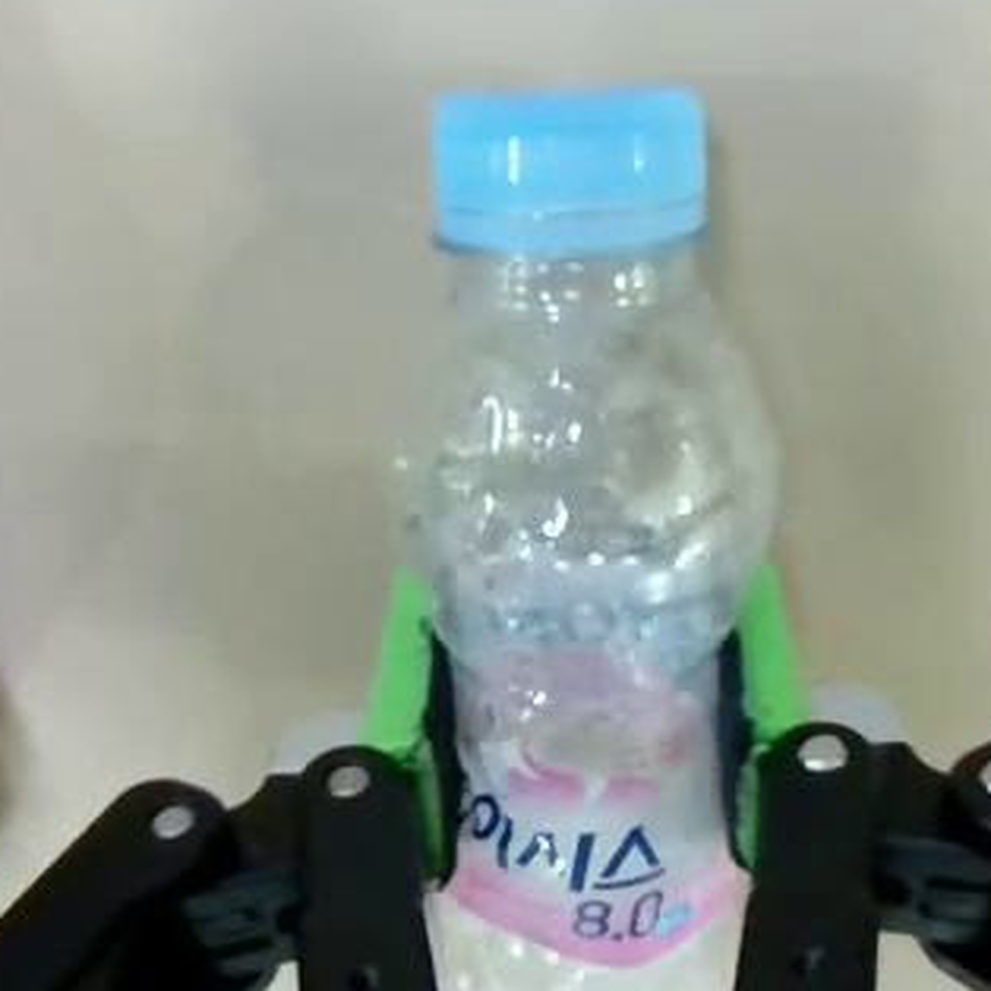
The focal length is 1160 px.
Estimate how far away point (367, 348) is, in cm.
17.0
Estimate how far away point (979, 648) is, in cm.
17.1
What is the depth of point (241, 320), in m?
0.172
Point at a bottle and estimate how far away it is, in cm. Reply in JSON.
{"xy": [591, 456], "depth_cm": 11.9}
